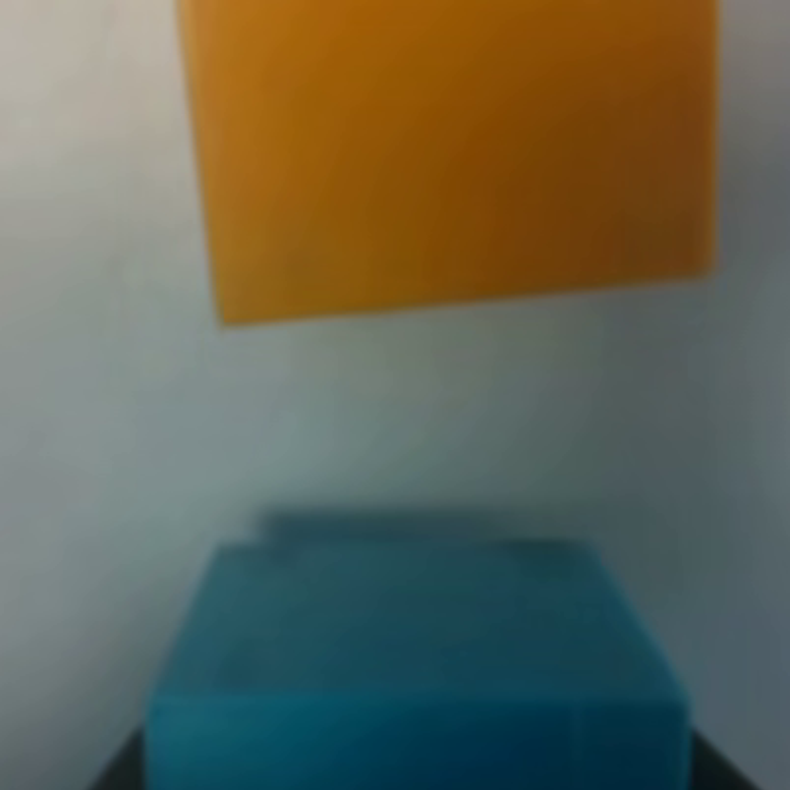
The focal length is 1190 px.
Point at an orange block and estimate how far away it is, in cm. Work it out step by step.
Position in the image: (403, 152)
Endpoints: (201, 161), (714, 161)
Apparent span = 714 - 201 = 513 px
Physical span ≈ 4.2 cm
Distance from the camera = focal length · physical span / apparent span = 1190 · 4.2 / 513 = 9.7 cm
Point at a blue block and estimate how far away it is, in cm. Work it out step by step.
Position in the image: (413, 741)
Endpoints: (146, 742), (688, 742)
Apparent span = 688 - 146 = 542 px
Physical span ≈ 4.6 cm
Distance from the camera = focal length · physical span / apparent span = 1190 · 4.6 / 542 = 10.1 cm
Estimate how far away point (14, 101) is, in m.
0.123
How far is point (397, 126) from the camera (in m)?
0.097
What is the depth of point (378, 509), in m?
0.143
